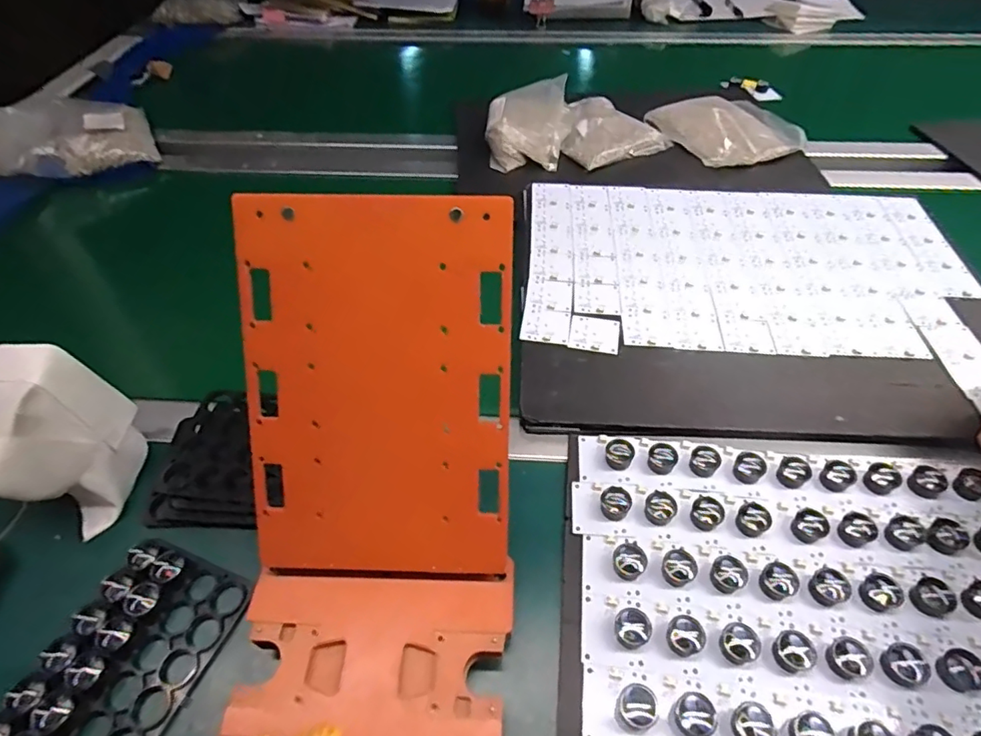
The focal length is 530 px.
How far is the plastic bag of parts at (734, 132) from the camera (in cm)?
78.1
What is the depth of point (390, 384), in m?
0.32
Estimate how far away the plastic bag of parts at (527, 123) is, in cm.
78.3
